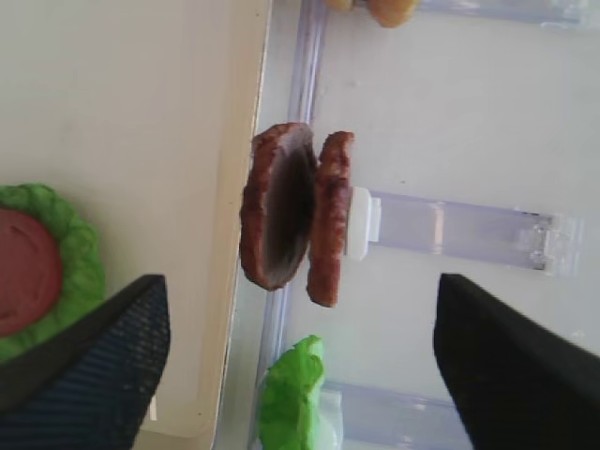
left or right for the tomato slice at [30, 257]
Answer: Left.
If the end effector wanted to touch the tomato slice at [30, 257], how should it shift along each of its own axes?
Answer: 16.4 centimeters to the left, 6.2 centimeters down and 14.6 centimeters forward.
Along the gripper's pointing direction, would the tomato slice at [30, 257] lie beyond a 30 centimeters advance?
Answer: No.
